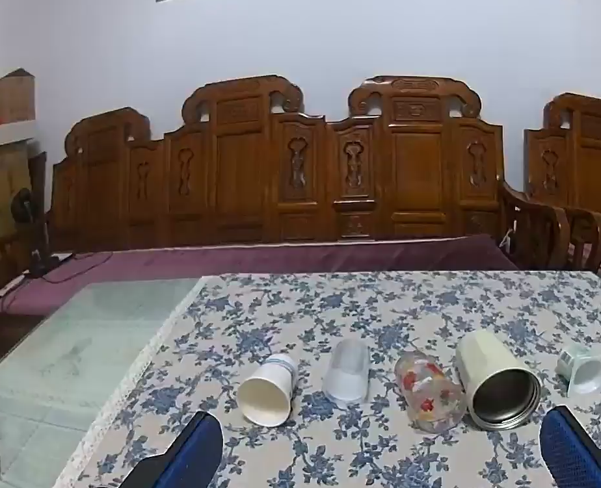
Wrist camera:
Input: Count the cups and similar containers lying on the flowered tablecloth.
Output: There are five of them.
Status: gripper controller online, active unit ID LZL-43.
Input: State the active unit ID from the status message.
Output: The active unit ID is LZL-43.
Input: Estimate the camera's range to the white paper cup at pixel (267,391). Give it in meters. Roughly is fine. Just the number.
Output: 0.46
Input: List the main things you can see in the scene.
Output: I can see a carved wooden bench with a purple seat cover, a table with a blue floral cloth, a paper cup, a clear plastic cup, a glass with red designs, a cream tumbler, a small green-and-white cup and two dark gripper fingers.
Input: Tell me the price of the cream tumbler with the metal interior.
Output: Can't tell from the photo.
